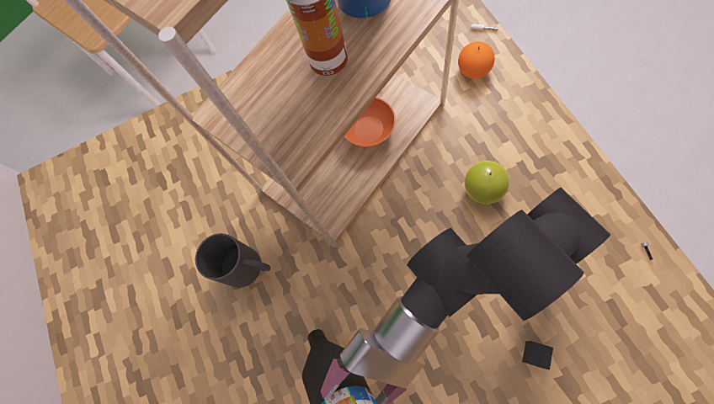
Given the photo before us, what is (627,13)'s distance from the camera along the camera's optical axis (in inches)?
72.96

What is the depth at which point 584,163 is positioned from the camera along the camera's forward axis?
2.584 ft

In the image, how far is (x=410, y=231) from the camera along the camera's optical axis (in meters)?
0.788

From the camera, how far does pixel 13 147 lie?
204.1 centimetres

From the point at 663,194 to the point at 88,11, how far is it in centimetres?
185.7

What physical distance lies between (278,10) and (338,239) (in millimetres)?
1710

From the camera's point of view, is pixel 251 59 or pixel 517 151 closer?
pixel 251 59

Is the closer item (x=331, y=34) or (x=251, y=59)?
(x=331, y=34)

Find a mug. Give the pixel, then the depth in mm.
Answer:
[225, 257], 812 mm

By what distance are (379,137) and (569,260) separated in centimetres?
48.7

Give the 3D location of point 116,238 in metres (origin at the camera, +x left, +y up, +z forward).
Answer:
(0.494, -0.075, 0.860)

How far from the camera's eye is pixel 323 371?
1.986 ft

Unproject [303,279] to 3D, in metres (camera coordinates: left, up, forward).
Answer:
(0.100, -0.146, 0.784)

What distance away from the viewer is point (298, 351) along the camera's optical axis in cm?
74.4

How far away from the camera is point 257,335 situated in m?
0.762

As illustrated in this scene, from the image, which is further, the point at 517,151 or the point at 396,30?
the point at 517,151

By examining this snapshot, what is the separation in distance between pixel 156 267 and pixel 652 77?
197.6 cm

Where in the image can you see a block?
[537,354]

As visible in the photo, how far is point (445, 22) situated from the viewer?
92.9 centimetres

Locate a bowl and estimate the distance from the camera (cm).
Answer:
[373,124], 84.8 cm
